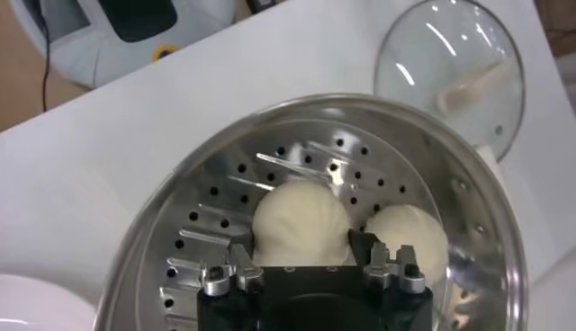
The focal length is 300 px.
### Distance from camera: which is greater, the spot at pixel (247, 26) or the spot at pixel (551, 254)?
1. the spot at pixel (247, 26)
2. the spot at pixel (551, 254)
2.

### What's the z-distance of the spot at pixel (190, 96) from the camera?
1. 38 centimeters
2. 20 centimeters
1.

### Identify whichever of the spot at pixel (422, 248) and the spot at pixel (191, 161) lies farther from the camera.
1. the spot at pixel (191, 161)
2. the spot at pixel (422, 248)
2.

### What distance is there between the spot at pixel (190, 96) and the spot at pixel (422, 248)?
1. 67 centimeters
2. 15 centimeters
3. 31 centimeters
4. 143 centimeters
3.

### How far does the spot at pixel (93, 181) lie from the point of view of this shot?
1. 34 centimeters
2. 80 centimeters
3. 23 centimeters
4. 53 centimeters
1.

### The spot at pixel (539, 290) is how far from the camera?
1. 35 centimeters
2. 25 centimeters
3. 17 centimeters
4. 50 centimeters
4.

